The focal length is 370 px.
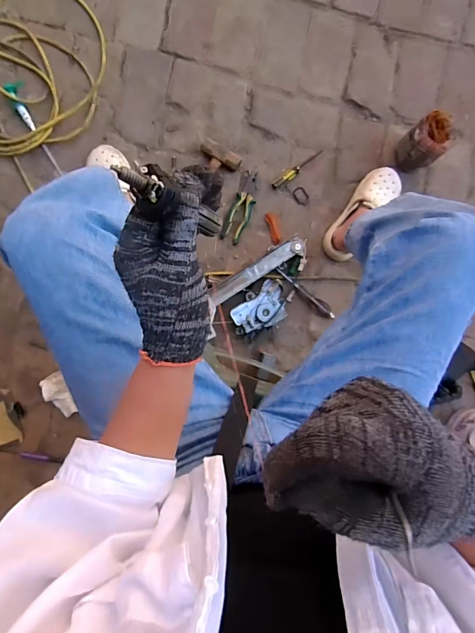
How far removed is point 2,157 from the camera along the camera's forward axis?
883mm

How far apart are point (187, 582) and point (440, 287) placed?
16.74 inches

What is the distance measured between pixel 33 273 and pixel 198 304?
0.261m

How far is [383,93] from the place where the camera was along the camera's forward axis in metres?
0.936

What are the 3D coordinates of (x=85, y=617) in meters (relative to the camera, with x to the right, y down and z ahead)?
(-0.097, 0.193, 0.238)

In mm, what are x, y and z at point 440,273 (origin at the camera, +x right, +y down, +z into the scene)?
(256, -54, 469)

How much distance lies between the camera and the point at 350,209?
886 mm

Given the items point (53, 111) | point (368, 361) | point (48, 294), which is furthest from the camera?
point (53, 111)

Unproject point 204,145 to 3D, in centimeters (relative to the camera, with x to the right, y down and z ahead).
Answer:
(-7.8, -40.7, 88.6)

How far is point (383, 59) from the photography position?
3.099ft

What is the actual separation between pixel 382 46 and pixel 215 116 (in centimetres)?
46.7

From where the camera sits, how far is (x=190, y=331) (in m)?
0.290

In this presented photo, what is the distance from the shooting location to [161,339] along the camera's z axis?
11.25 inches

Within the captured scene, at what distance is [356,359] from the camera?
49.9 centimetres

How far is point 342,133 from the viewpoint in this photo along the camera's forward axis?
0.938 meters

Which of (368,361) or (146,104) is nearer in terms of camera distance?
(368,361)

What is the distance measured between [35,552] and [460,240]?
1.772ft

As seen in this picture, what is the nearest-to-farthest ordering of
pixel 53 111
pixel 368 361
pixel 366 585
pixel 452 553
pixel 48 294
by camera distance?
pixel 366 585 → pixel 452 553 → pixel 48 294 → pixel 368 361 → pixel 53 111

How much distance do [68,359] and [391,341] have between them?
412 mm

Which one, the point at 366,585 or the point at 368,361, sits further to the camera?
the point at 368,361

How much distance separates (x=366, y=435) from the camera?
16.7cm

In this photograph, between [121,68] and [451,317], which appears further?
[121,68]

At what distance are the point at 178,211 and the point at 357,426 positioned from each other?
183mm
